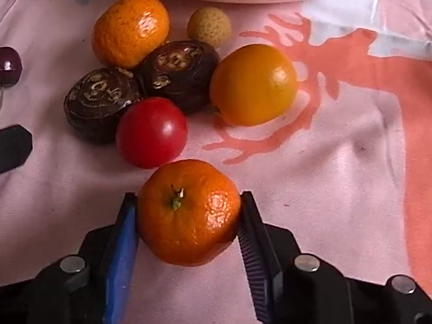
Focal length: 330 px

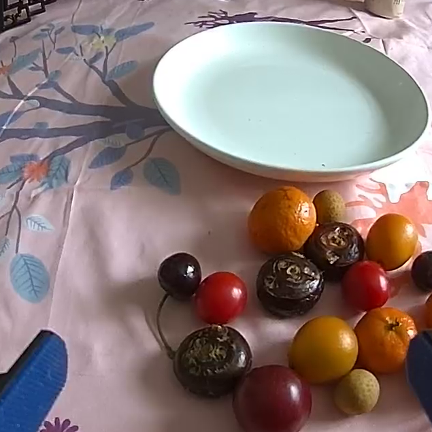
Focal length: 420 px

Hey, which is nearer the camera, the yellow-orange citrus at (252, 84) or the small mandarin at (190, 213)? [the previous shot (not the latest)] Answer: the small mandarin
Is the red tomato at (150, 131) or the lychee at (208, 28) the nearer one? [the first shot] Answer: the red tomato
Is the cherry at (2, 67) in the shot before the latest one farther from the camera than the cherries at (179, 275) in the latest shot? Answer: no
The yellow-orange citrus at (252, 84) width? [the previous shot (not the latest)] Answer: 4.0 centimetres
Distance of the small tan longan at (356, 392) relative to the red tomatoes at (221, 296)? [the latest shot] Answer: 9.1 centimetres
